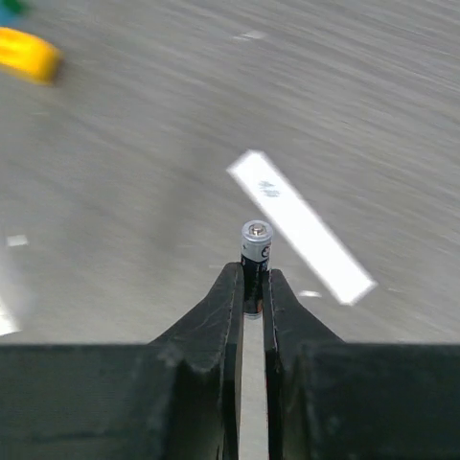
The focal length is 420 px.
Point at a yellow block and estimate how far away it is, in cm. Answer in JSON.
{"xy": [25, 55], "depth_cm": 37.6}
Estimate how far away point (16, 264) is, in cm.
38.5
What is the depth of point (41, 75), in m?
0.396
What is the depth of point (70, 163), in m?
0.392
